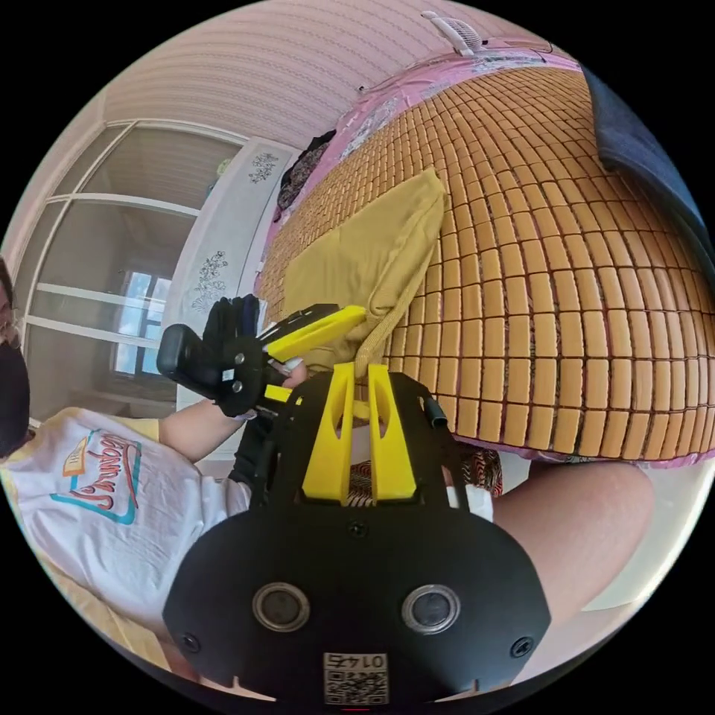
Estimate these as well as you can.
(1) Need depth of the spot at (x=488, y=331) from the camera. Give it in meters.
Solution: approx. 0.16 metres
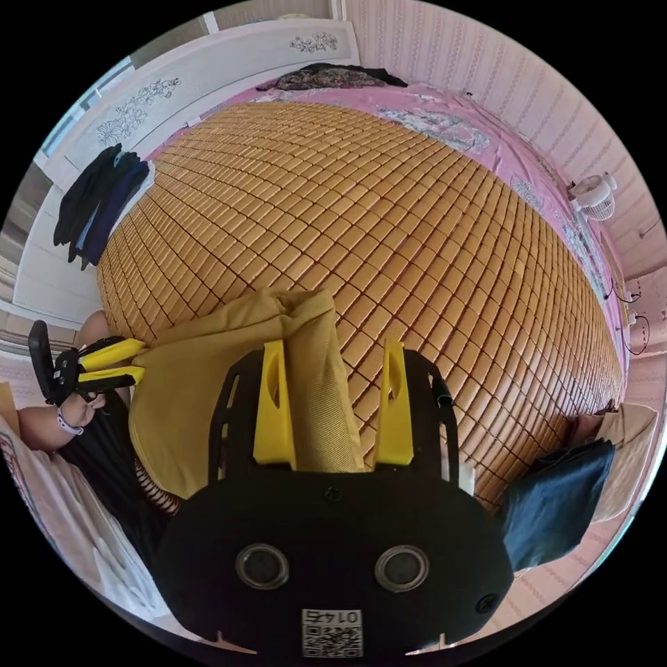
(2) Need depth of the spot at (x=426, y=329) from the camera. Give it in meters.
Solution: approx. 0.20 metres
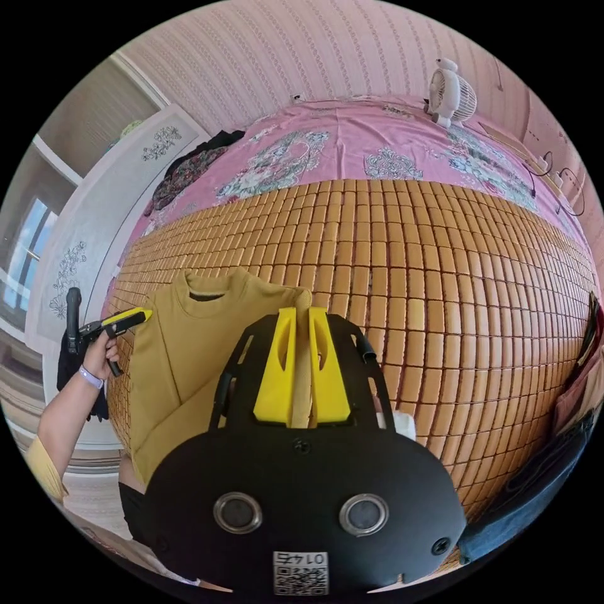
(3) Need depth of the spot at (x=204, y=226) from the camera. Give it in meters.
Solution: approx. 0.35 metres
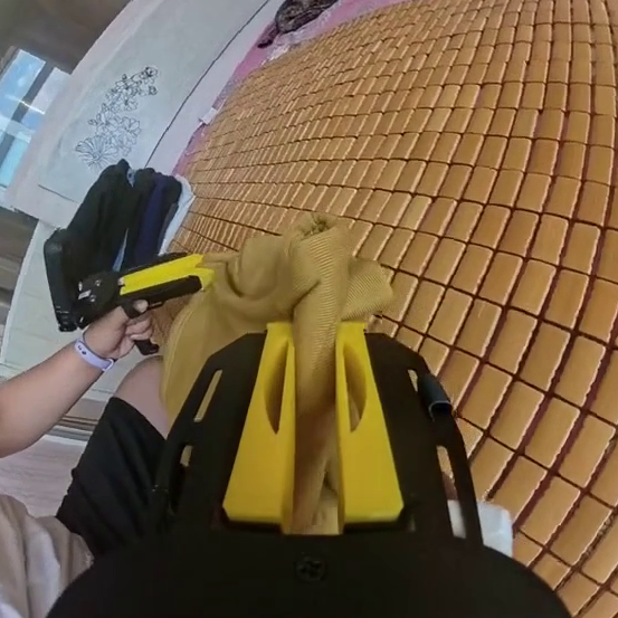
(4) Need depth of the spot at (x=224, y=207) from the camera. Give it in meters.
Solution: approx. 0.50 metres
